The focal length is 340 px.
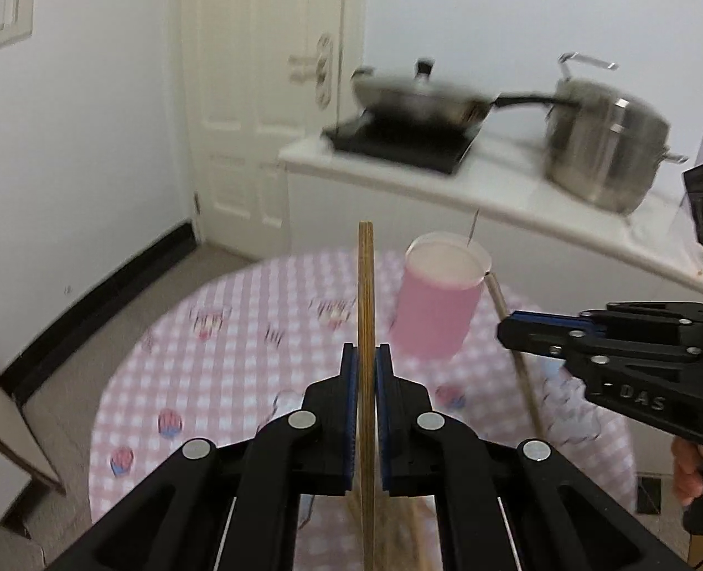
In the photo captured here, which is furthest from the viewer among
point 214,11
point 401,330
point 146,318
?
point 146,318

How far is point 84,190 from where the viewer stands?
42.63 inches

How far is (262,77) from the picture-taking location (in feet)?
3.48

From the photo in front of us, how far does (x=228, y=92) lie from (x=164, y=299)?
943 mm

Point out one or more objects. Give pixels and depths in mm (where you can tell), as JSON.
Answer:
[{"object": "pink cup", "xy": [437, 305], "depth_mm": 299}, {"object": "white door", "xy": [265, 83], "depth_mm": 1069}, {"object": "steel pot", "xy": [605, 150], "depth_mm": 474}, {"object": "white counter", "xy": [503, 188], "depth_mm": 559}, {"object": "frying pan", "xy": [420, 100], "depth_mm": 559}, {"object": "wooden chopstick", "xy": [366, 294]}]

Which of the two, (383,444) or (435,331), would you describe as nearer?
(383,444)

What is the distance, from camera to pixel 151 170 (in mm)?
1380

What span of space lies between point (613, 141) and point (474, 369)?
0.51m

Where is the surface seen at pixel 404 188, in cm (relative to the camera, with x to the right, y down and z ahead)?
(9.0, -16.3, 56.0)

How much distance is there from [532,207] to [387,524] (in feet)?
1.69

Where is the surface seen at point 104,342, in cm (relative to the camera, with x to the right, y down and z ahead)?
(-108.0, 26.2, 119.6)

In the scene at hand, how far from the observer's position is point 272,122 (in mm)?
1158

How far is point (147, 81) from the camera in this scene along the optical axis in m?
1.13

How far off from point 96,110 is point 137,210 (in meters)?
0.54

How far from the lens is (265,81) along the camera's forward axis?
106.3cm

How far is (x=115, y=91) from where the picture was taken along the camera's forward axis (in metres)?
1.02

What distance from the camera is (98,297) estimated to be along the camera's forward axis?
1.29 metres

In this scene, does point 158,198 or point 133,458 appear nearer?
point 133,458
